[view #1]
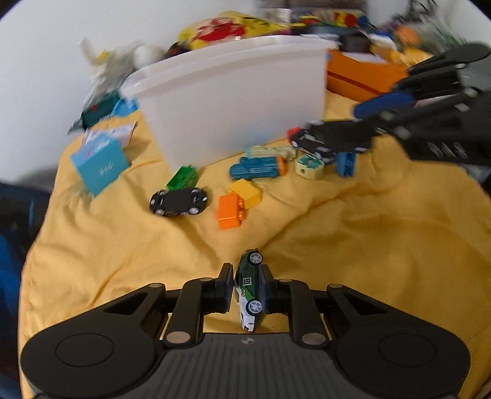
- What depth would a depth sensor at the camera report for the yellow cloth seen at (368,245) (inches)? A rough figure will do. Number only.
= 7
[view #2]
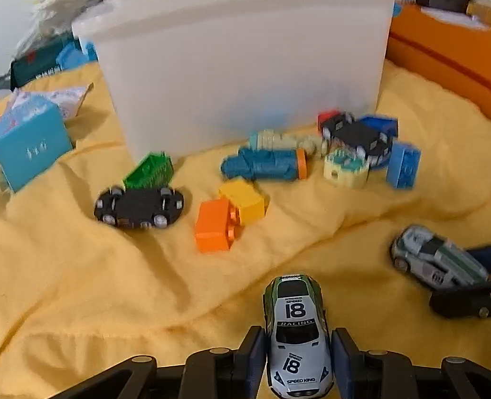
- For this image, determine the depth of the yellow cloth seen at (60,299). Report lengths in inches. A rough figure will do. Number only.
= 8
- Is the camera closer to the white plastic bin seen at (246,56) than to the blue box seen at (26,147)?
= yep
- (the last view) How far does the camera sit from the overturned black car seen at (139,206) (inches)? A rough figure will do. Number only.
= 9
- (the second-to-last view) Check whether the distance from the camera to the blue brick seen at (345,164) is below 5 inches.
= nope
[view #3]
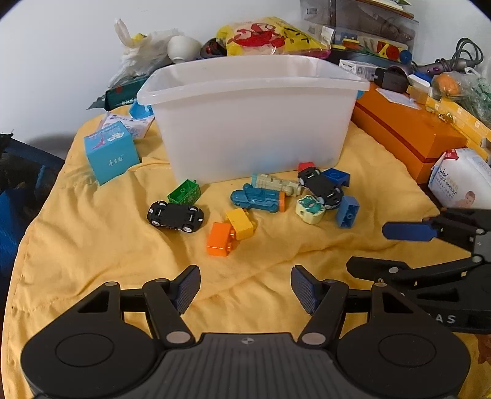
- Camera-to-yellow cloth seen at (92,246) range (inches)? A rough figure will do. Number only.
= 9
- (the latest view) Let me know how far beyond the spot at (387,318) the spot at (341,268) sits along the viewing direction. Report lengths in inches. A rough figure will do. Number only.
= 6
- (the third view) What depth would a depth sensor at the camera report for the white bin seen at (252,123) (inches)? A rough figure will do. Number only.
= 9
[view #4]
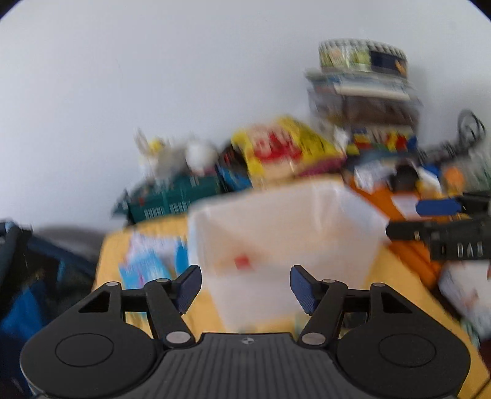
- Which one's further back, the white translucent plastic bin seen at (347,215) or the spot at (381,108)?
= spot at (381,108)
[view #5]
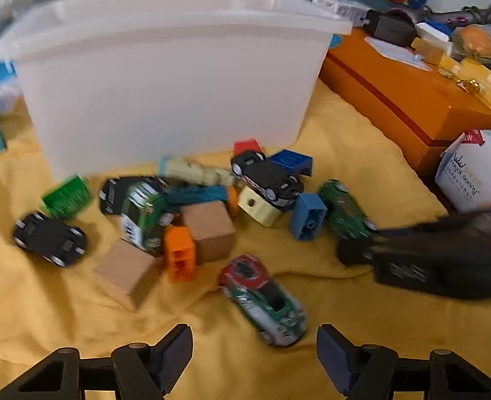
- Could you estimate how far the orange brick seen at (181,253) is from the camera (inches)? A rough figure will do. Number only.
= 8
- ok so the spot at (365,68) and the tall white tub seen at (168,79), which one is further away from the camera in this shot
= spot at (365,68)
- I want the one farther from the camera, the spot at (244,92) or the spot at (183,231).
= spot at (244,92)
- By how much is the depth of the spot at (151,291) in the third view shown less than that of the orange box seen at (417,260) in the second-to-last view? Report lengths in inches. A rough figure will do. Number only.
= 10
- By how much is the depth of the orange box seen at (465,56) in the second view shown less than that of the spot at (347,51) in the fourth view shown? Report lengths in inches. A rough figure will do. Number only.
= 2
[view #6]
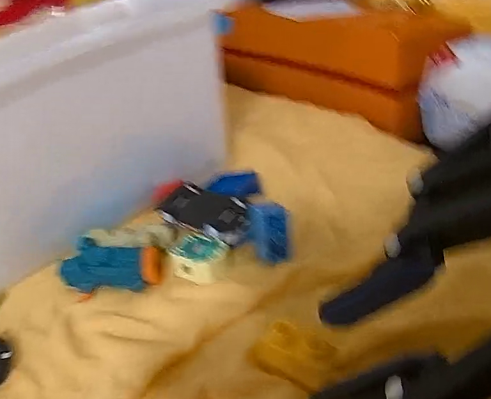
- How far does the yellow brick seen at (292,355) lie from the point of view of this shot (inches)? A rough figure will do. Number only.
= 8
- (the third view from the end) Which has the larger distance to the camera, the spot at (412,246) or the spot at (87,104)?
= spot at (87,104)
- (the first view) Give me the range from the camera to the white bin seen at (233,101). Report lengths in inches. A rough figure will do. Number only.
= 9
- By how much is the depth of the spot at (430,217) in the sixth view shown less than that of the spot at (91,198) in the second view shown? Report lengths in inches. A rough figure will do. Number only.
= 5
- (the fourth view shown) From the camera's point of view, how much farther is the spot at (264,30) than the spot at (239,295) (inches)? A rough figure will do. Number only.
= 10
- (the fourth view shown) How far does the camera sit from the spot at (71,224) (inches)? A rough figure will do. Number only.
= 29
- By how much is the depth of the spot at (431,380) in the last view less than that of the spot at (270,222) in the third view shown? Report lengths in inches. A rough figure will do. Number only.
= 5
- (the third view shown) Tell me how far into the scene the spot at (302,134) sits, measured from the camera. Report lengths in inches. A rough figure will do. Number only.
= 10
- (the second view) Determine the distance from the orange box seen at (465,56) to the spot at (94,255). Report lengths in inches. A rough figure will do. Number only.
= 17
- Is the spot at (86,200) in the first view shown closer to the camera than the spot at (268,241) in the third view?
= nope
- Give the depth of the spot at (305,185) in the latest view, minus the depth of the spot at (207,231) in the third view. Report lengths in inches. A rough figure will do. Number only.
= 3
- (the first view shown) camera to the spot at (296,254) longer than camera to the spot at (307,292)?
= yep
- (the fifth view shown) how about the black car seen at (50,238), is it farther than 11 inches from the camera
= nope
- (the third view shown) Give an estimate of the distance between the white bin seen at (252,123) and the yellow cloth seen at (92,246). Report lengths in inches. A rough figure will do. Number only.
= 9
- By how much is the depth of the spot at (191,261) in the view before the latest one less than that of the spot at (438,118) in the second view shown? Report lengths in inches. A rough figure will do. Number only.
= 4
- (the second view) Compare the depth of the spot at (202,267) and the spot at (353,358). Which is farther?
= spot at (202,267)
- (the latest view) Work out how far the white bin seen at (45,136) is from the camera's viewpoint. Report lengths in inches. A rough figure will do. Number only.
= 10
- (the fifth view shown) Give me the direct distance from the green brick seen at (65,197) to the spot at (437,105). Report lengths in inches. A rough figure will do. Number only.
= 14
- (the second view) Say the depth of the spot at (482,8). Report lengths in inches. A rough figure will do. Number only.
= 15
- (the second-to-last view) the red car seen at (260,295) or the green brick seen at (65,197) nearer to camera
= red car
